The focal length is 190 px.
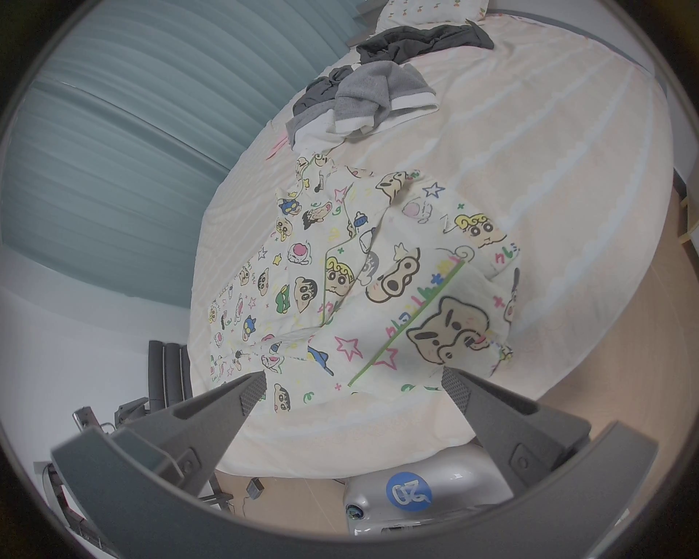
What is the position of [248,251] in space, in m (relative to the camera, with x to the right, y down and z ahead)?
(-0.246, -0.070, 0.424)

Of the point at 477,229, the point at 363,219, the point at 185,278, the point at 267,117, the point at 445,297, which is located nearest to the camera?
the point at 445,297

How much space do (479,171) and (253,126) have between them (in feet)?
4.97

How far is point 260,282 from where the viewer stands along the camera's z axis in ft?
1.15

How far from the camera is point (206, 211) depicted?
1.08m

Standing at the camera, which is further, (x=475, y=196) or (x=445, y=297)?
(x=475, y=196)

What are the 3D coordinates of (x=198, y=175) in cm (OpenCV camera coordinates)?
(-112.3, -77.8, 106.0)

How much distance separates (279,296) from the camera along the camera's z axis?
0.30 metres

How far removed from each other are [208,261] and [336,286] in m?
0.70

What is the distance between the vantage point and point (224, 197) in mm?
804

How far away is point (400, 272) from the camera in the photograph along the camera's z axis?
0.13m

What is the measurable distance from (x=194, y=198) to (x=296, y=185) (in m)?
1.43

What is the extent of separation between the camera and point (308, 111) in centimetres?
32.6

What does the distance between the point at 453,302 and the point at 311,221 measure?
24.4 cm

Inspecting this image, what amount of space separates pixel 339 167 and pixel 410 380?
28.3 cm

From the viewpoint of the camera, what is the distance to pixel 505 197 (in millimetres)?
146

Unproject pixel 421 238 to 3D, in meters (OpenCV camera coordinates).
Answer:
(0.069, -0.039, 0.172)

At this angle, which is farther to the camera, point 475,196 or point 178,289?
point 178,289

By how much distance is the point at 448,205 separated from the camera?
0.579 feet

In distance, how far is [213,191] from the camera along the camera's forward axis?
1.21m

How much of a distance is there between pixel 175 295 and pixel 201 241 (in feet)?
4.98

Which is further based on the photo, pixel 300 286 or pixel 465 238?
pixel 300 286

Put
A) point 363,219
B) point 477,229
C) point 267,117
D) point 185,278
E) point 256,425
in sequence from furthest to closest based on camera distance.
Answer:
point 185,278 → point 267,117 → point 256,425 → point 363,219 → point 477,229
